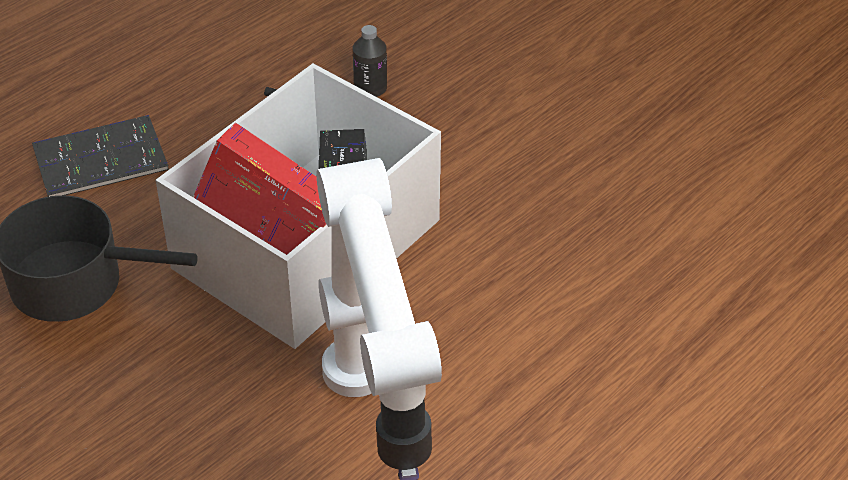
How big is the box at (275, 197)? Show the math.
Real size: about 21.8 cm
Endpoints: (210, 157), (321, 226)
Size in the image = sqrt((321 - 210)^2 + (226 - 157)^2) = 131 px
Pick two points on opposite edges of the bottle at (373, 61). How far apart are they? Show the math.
Real size: about 6.6 cm
Endpoints: (353, 61), (386, 61)
Size in the image = 386 - 353 = 33 px
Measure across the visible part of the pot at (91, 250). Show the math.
Real size: about 19.7 cm
Endpoints: (67, 196), (111, 294)
Size in the image = sqrt((111 - 67)^2 + (294 - 196)^2) = 107 px
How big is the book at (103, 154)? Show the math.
Real size: about 23.1 cm
Endpoints: (40, 171), (158, 141)
Size in the image = sqrt((158 - 40)^2 + (171 - 141)^2) = 122 px
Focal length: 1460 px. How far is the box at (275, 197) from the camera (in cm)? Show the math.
Depth = focal length * real size / size in the image = 1460 * 21.8 / 131 = 243.0 cm
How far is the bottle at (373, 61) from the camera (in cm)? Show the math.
Depth = focal length * real size / size in the image = 1460 * 6.6 / 33 = 292.0 cm
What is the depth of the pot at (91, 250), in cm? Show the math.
Depth = focal length * real size / size in the image = 1460 * 19.7 / 107 = 268.8 cm
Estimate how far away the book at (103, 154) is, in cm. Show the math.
Depth = focal length * real size / size in the image = 1460 * 23.1 / 122 = 276.4 cm
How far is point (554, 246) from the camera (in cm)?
266.6
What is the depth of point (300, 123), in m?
2.725
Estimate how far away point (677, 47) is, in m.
3.073
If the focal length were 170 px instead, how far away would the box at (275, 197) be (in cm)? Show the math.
Depth = focal length * real size / size in the image = 170 * 21.8 / 131 = 28.3 cm
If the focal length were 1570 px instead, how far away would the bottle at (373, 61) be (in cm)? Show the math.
Depth = focal length * real size / size in the image = 1570 * 6.6 / 33 = 314.0 cm
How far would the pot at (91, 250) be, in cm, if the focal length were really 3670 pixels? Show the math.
Depth = focal length * real size / size in the image = 3670 * 19.7 / 107 = 675.7 cm
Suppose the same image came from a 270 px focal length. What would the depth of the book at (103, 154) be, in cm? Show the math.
Depth = focal length * real size / size in the image = 270 * 23.1 / 122 = 51.1 cm
